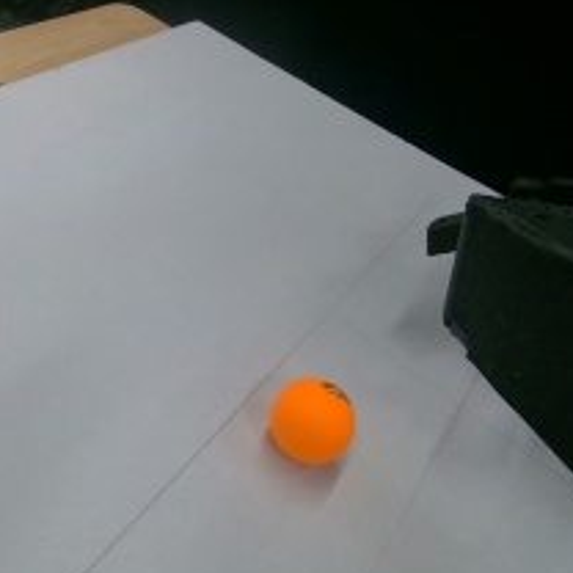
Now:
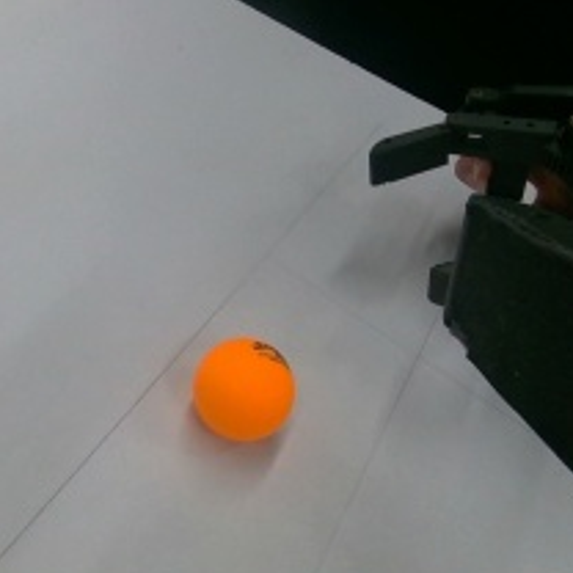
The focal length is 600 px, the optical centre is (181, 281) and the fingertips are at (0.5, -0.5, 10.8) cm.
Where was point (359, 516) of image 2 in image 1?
[408, 534]
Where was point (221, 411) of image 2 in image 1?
[294, 438]
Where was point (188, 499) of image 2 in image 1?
[265, 510]
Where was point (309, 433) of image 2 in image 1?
[367, 461]
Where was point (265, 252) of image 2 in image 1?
[330, 307]
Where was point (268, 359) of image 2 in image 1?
[335, 397]
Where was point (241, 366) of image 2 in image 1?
[312, 401]
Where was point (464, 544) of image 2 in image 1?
[501, 565]
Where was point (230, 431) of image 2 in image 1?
[301, 454]
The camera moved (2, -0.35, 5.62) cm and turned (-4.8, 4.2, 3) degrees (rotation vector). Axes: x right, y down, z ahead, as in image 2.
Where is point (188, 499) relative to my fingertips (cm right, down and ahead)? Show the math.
In image 1: (265, 510)
Lens distortion: small
With the camera's turn undone = (265, 510) rotated by (4.8, -4.2, -3) degrees = (229, 449)
Shift in y = 449 − 499 = -50 px
Pixels from centre = 449 − 281 = 168 px
Depth = (focal length × move down − pixels from centre × move ahead) ÷ shift = (600 × (-0.35) − 168 × 5.62) ÷ (-50) = (-210 − 944.16) ÷ (-50) = -1154.16 ÷ (-50) = 23.1 cm
Right of the camera = (x − centre x) × depth ÷ focal length = (188 − 181) × 23.1 ÷ 600 = 0.3 cm
Down from the camera = (y − centre y) × depth ÷ focal length = (499 − 281) × 23.1 ÷ 600 = 8.4 cm
Offset = (right, down, depth) − fingertips = (0.3, 8.4, 23.1) − (0.5, -0.5, 10.8) = (-0.2, 8.9, 12.3) cm
Would closing now pinch that exact spot? no
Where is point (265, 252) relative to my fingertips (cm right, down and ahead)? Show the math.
In image 1: (330, 307)
Lens distortion: small
With the camera's turn undone = (330, 307) rotated by (4.8, -4.2, -3) degrees = (284, 250)
Shift in x = 284 − 265 = 19 px
Pixels from centre = 284 − 181 = 103 px
Depth = (focal length × move right − pixels from centre × move ahead) ÷ shift = (600 × 2 − 103 × 5.62) ÷ 19 = (1200 − 578.86) ÷ 19 = 621.14 ÷ 19 = 32.7 cm
Right of the camera = (x − centre x) × depth ÷ focal length = (265 − 181) × 32.7 ÷ 600 = 4.6 cm
Down from the camera = (y − centre y) × depth ÷ focal length = (252 − 281) × 32.7 ÷ 600 = -1.6 cm
Offset = (right, down, depth) − fingertips = (4.6, -1.6, 32.7) − (0.5, -0.5, 10.8) = (4.1, -1.1, 21.9) cm
Would closing now pinch that exact spot? no
